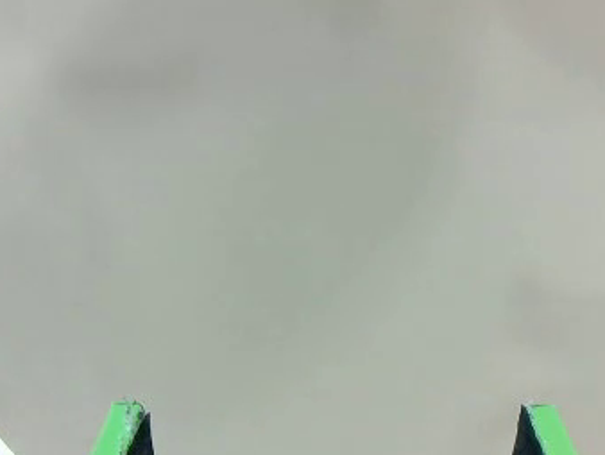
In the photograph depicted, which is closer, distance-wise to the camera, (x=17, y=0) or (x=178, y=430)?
(x=178, y=430)

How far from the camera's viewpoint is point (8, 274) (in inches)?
17.61

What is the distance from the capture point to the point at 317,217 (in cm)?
43.3

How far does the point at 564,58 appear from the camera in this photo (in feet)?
1.411

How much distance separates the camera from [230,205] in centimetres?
43.9

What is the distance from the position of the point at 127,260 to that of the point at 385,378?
0.639 feet

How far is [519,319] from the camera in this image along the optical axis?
41.6cm

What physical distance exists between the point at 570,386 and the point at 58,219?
0.381 m

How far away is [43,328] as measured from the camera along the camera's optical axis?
44.1cm

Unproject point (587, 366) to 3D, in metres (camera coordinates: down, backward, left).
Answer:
(0.094, -0.408, -0.197)

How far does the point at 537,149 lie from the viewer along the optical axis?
426 mm

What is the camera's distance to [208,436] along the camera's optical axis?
0.424 metres

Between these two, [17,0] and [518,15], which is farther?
[17,0]

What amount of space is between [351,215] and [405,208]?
0.036 m

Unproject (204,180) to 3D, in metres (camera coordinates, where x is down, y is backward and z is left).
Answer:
(-0.033, -0.442, 0.067)

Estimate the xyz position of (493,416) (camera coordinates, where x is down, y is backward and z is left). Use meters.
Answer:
(0.127, -0.411, -0.129)

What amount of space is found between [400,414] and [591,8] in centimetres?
32.7

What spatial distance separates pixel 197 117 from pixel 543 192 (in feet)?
0.806

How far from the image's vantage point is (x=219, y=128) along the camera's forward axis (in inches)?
17.51

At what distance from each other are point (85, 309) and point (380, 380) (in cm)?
21.2

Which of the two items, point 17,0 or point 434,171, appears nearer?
point 434,171
